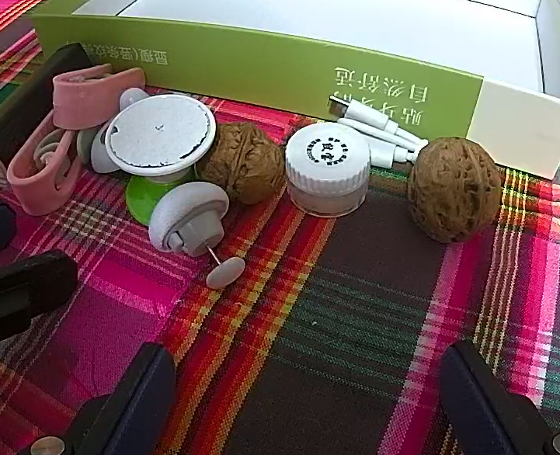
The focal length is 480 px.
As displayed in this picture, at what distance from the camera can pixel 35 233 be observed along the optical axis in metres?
0.157

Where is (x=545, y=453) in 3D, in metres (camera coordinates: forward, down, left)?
(0.067, 0.040, -0.046)

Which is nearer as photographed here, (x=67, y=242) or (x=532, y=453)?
(x=532, y=453)

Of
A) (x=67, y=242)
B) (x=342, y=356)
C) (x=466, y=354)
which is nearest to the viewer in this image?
(x=466, y=354)

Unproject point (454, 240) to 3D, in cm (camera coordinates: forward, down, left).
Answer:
(13.7, 0.4, -5.2)

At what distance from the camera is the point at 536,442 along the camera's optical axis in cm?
7.0

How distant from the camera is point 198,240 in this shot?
0.134m

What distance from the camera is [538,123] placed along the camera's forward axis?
5.69 inches

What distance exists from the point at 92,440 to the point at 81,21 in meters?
0.179

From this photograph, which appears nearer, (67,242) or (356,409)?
(356,409)

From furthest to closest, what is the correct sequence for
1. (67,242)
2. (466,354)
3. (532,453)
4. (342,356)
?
(67,242) → (342,356) → (466,354) → (532,453)

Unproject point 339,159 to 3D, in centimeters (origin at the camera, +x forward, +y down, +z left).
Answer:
(14.6, -2.1, -1.8)

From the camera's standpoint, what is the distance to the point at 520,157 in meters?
0.158

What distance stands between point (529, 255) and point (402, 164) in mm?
56

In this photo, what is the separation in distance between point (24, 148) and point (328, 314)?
0.413 ft

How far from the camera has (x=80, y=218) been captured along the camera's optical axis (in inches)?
6.31

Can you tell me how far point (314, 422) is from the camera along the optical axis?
11.4 cm

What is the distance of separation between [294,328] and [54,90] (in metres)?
0.125

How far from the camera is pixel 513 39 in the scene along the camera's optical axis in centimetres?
22.2

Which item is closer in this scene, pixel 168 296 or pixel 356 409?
pixel 356 409

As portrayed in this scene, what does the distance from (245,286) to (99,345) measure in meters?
0.047

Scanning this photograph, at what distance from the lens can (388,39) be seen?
0.724ft
